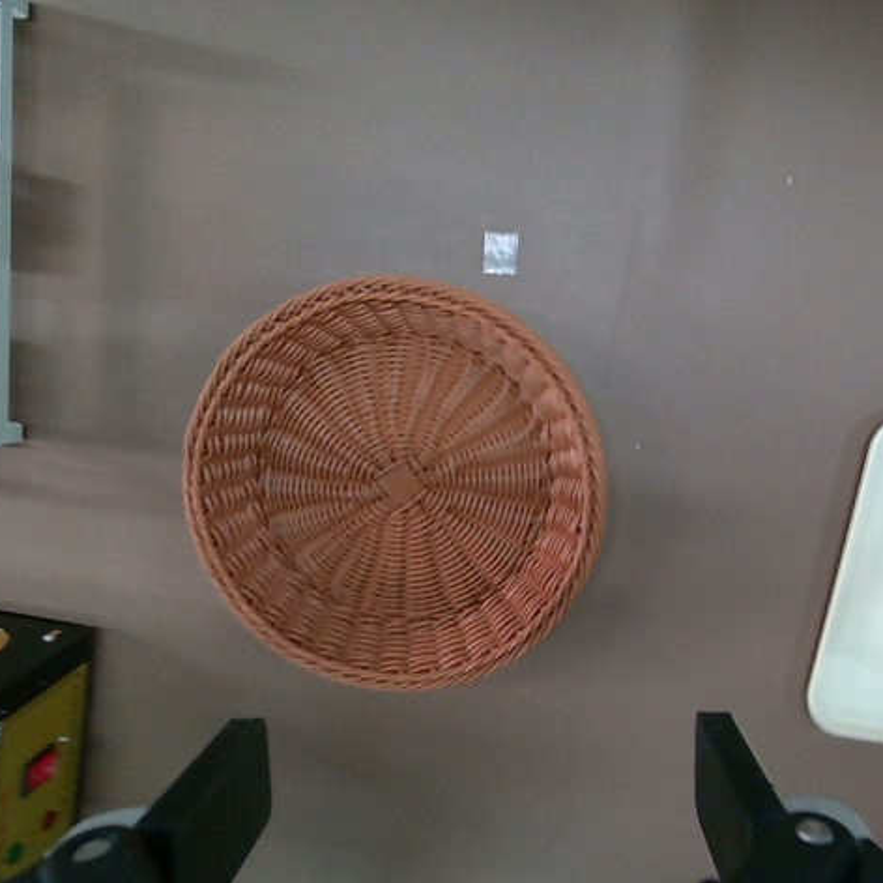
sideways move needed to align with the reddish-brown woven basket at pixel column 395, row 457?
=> 87 millimeters left
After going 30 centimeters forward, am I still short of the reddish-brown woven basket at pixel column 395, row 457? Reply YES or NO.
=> YES
